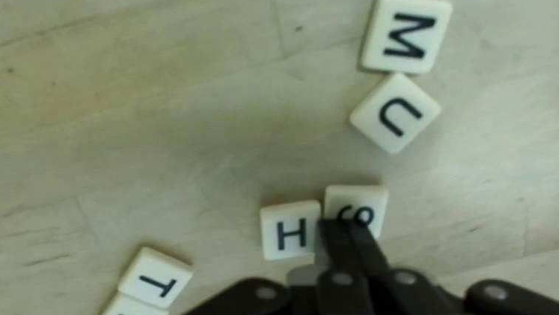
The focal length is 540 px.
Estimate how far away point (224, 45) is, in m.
0.138
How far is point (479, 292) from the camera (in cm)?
12.1
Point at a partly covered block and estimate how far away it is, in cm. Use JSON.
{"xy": [357, 203], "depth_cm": 16.8}
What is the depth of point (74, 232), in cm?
16.7
